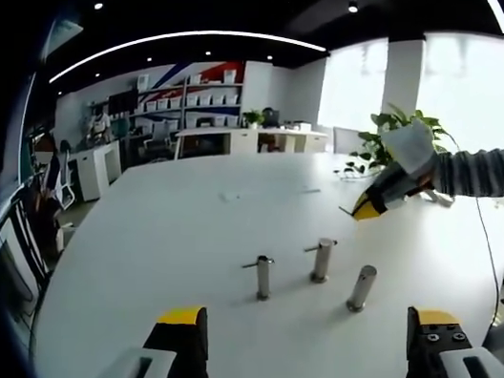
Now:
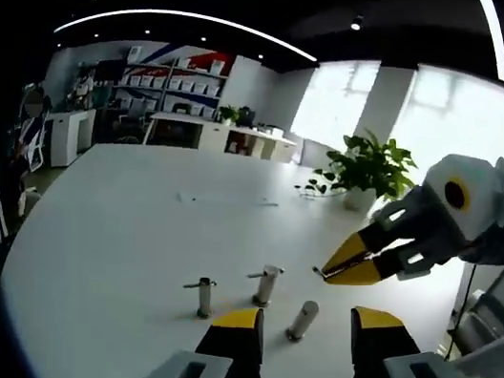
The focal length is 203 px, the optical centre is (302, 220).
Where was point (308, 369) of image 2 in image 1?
[371, 338]
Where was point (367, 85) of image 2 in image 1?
[382, 64]
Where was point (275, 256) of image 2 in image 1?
[325, 232]
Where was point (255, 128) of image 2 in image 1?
[282, 126]
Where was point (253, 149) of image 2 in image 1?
[285, 146]
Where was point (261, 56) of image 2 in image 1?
[270, 57]
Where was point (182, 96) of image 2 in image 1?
[203, 111]
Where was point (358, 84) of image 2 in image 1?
[372, 65]
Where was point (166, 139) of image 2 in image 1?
[196, 155]
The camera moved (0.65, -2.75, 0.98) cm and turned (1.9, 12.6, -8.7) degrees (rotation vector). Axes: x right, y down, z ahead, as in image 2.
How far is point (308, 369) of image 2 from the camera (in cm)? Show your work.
Same point in image 1: (371, 338)
Lens distortion: too large to triangulate
Depth ≈ 20.1 cm
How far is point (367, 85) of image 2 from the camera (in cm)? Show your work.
Same point in image 1: (382, 64)
Lens distortion: too large to triangulate
Depth ≈ 276.4 cm
